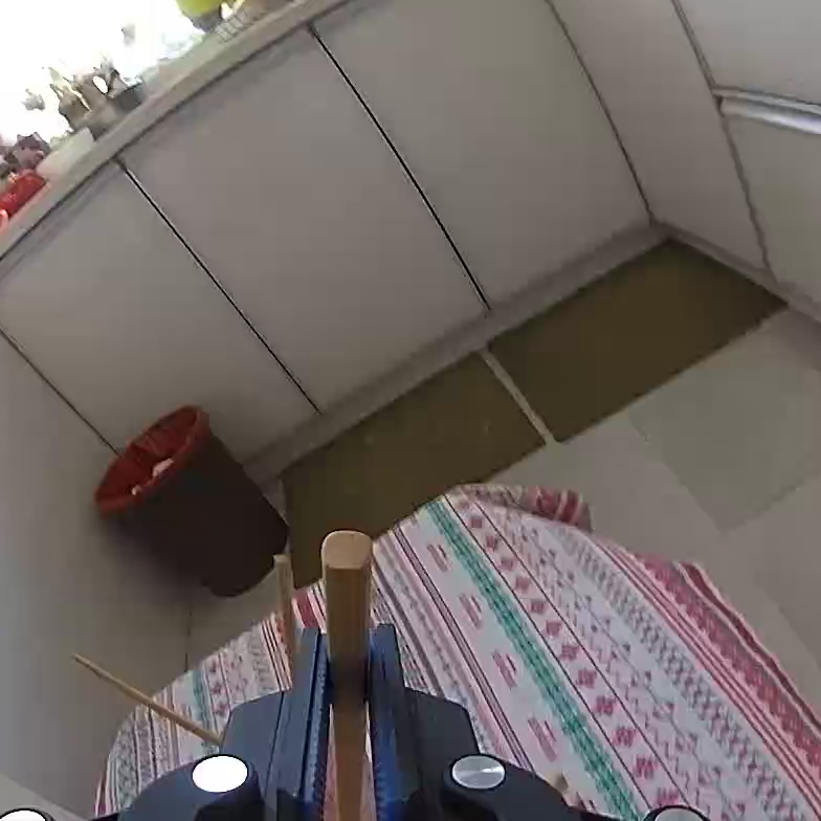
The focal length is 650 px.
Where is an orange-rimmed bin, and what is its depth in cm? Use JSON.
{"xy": [177, 486], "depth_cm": 106.4}
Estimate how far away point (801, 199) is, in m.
0.631
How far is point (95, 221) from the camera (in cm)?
103.5
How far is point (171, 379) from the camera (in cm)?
124.4
